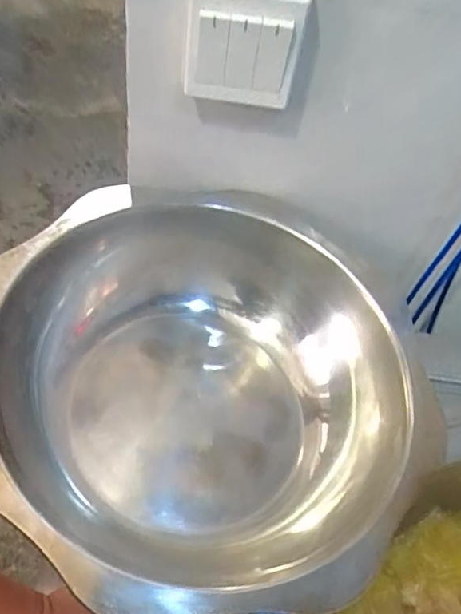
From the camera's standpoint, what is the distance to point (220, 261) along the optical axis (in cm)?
53.9

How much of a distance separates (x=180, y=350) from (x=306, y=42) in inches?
11.57

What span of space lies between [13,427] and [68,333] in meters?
0.10

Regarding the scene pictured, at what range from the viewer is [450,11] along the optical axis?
422 millimetres

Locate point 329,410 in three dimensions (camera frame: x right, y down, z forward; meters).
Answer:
(0.081, 0.086, 0.463)

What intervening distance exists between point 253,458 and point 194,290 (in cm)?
17.4

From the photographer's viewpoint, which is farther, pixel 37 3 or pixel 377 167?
pixel 37 3

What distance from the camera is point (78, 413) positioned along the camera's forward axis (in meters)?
0.51

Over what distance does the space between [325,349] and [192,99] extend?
0.23 meters

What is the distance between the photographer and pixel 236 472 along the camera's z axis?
1.683ft

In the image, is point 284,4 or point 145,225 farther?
point 145,225

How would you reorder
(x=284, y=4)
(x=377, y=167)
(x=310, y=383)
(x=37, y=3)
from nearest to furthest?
(x=284, y=4) → (x=310, y=383) → (x=377, y=167) → (x=37, y=3)

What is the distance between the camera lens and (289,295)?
52.6 cm

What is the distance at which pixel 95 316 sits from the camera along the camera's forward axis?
0.50m

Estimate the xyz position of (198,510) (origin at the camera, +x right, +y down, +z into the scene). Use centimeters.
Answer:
(-2.8, 18.3, 48.4)

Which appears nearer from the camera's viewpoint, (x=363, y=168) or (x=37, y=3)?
(x=363, y=168)

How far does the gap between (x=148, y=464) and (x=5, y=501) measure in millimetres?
169

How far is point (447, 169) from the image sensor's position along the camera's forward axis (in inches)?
20.85

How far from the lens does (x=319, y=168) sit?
530mm

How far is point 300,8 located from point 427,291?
12.08 inches

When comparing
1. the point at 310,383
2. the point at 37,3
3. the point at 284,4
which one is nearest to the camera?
the point at 284,4

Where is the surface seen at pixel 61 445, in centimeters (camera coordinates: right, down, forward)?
(-14.7, 12.1, 46.3)

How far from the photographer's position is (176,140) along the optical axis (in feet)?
1.76
